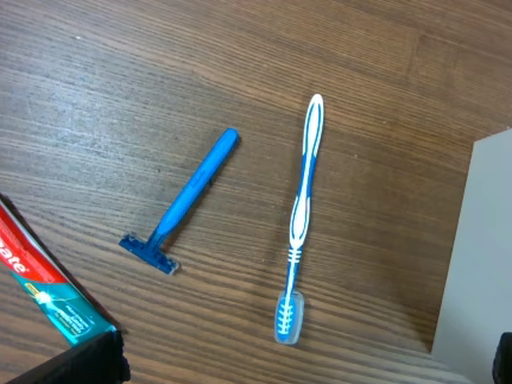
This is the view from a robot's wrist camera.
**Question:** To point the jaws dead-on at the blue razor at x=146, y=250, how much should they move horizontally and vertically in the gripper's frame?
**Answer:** Left by 11.3 centimeters, down by 6.5 centimeters.

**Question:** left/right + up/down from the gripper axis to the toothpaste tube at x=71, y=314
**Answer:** Left by 15.8 centimeters, down by 9.8 centimeters.

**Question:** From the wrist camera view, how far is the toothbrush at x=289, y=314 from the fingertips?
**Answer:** Roughly 18.1 centimeters.

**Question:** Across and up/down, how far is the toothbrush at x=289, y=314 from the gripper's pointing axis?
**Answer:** Left by 1.5 centimeters, down by 11.0 centimeters.

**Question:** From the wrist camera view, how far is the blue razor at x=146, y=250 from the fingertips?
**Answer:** Roughly 20.3 centimeters.

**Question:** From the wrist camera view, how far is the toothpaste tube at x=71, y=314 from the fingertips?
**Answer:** Roughly 22.6 centimeters.

